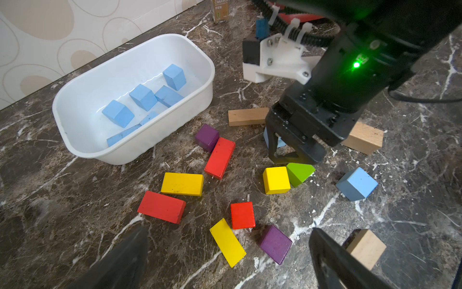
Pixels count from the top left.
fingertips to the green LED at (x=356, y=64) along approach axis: 6.8 centimeters
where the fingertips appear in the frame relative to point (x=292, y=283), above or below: above
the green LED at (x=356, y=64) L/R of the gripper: right
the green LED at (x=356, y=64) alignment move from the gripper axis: right 9.4 centimeters / up 8.3 centimeters
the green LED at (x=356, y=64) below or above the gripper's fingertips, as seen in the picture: above
